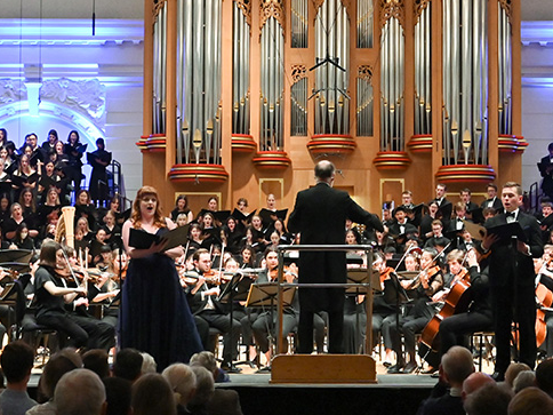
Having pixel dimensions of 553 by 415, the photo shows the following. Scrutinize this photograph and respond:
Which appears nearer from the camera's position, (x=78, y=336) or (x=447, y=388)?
(x=447, y=388)

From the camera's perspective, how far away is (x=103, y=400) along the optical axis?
3235mm

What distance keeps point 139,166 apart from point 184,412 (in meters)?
13.4

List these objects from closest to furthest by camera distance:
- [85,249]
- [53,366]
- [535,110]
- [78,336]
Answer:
[53,366], [78,336], [85,249], [535,110]

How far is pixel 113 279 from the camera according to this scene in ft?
31.7

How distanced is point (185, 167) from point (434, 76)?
314 cm

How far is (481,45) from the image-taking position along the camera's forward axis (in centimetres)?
1450

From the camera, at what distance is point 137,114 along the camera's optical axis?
57.8ft

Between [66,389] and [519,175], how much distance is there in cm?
1211

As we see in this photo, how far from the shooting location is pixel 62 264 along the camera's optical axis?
355 inches

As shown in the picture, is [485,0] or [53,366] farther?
[485,0]

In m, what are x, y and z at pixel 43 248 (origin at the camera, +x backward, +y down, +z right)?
(-8.70, 0.29, -1.64)

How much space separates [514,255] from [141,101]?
11.1m

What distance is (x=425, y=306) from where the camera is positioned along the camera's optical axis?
10018 millimetres

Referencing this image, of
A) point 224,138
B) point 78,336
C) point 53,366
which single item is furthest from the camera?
point 224,138

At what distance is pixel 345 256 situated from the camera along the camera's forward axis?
7378 millimetres

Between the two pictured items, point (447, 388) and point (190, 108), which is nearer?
point (447, 388)

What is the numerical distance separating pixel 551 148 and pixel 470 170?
166cm

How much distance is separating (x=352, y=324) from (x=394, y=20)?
229 inches

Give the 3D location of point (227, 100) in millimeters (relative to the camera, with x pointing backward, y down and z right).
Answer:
(-14545, -1278, -577)

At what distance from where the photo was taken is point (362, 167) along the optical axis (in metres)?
14.7

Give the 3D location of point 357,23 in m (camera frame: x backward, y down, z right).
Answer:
(-14.74, -2.23, 0.98)

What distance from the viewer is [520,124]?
14865 millimetres
